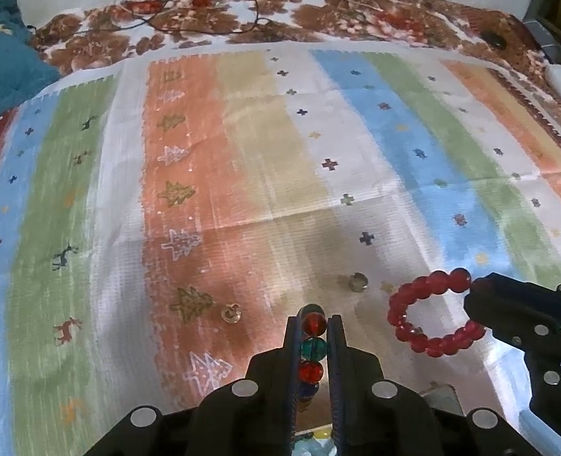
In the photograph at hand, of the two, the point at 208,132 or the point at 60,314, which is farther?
the point at 208,132

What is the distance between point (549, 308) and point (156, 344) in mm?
288

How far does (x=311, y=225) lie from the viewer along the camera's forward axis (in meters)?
0.349

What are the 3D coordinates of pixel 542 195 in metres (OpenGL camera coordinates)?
(0.437, 0.063, -0.418)

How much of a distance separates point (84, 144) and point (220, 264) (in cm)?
29.3

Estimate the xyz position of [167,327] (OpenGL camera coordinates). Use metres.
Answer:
(-0.103, -0.087, -0.271)

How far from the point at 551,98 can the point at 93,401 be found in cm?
122.5

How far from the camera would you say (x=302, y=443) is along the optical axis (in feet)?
0.715

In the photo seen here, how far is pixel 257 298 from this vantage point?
0.975 ft

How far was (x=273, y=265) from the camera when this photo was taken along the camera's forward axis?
31.9 centimetres

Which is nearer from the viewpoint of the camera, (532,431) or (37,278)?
(532,431)

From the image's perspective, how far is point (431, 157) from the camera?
42.9 centimetres

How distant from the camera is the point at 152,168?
38.0 cm

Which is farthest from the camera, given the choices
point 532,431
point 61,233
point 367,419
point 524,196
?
point 524,196

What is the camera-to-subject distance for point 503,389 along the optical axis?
0.236 meters

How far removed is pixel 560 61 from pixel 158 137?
4.235 feet

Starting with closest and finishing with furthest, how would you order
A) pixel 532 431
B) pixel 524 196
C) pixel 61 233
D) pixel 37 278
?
pixel 532 431, pixel 37 278, pixel 61 233, pixel 524 196

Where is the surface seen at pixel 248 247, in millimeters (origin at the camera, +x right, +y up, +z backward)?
(-32, -19, -330)

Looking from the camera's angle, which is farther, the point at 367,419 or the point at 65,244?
the point at 65,244

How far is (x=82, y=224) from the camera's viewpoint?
0.328 meters

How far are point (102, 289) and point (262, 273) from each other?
16.4cm

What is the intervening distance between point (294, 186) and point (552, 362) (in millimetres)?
322

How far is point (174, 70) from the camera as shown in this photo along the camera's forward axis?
1.685 ft
